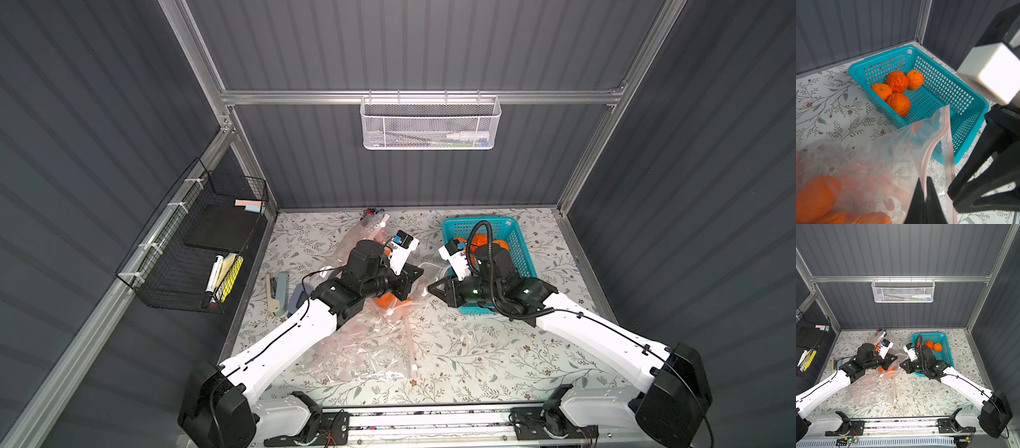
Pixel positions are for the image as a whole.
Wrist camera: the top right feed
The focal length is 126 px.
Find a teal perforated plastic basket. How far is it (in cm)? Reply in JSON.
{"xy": [880, 56], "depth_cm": 39.0}
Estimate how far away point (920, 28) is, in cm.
72.6
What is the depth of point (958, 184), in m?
0.118
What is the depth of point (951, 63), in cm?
71.9
